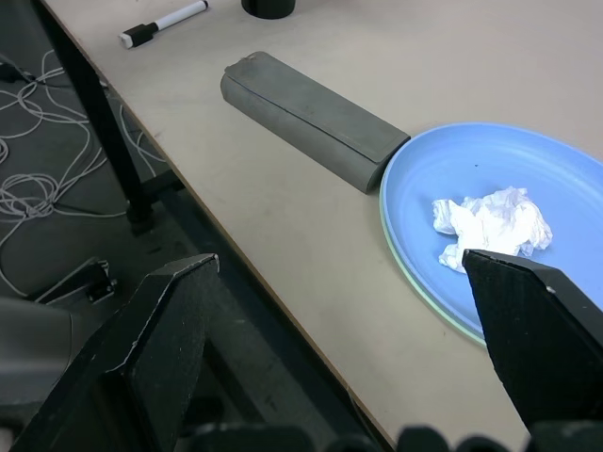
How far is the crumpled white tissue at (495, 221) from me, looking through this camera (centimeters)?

22.3

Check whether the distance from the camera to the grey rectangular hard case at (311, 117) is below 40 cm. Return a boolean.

True

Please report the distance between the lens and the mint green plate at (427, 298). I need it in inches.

8.2

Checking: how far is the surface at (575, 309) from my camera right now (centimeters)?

6.6

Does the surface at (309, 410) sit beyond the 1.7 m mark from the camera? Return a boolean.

False

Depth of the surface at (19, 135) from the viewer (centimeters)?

113.3

